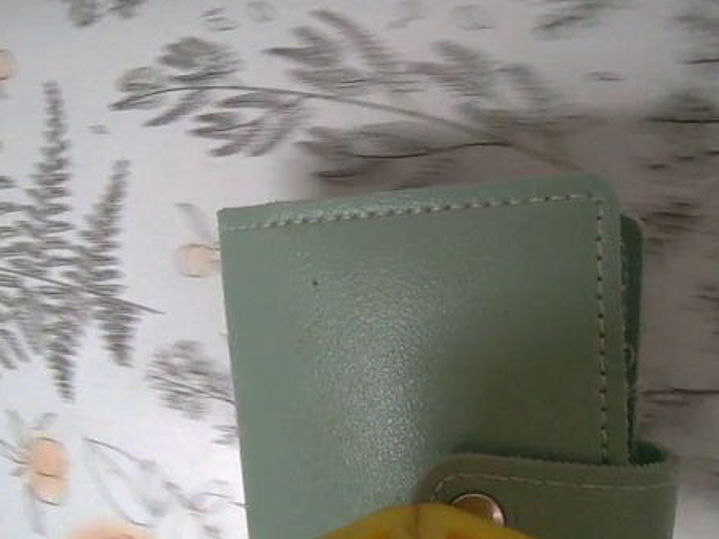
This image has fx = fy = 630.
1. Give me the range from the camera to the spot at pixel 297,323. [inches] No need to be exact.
4 in
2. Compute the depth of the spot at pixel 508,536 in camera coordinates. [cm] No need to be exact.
8 cm
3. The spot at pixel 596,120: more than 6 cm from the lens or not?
yes
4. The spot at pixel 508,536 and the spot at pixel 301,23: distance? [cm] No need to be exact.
11 cm
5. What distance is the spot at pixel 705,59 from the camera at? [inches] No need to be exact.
5 in
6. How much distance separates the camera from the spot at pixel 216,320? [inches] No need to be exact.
6 in
